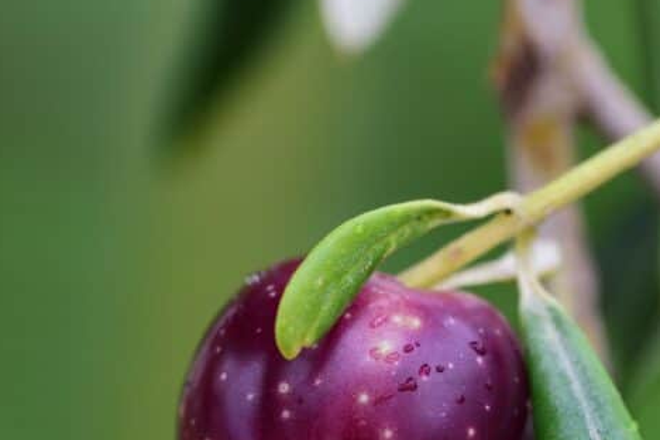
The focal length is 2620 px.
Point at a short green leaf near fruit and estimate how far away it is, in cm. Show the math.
Position in the image: (360, 261)
Edge pixels: (275, 325), (512, 195)
Size in pixels = √((512 − 275)² + (325 − 195)²) = 270 px
Actual size ≈ 1.3 cm
Distance = focal length × actual size ÷ size in pixels = 2620 × 1.3 ÷ 270 = 12.6 cm
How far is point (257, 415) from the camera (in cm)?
13.6
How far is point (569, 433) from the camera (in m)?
0.13
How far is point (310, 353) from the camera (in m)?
0.14
